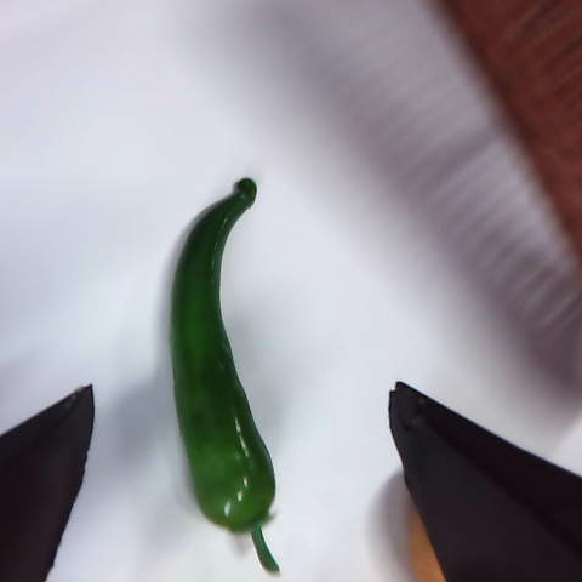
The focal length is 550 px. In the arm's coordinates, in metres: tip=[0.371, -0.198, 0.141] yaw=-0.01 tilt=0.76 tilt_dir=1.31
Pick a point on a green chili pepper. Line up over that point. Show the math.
Green chili pepper: pixel (210, 389)
Spot straight below the gripper: (192, 443)
Gap right in the image: about 0.006 m
Gap up in the image: about 0.021 m
Image right, in the arm's axes = (cos(yaw), sin(yaw)) = (cos(-0.01), sin(-0.01)) = (1.000, -0.010)
Image up, in the arm's axes = (-sin(yaw), cos(yaw)) = (0.010, 1.000)
Move = gap right * image right + gap up * image up = 0.006 * (1.000, -0.010) + 0.021 * (0.010, 1.000) = (0.006, 0.021) m
New position = tip + move = (0.371, -0.198) + (0.006, 0.021) = (0.377, -0.177) m
Length of the move = sqrt(0.006^2 + 0.021^2) = 0.022 m
Lined up to begin with (within 0.02 m)? 0.022 >= 0.02, so no
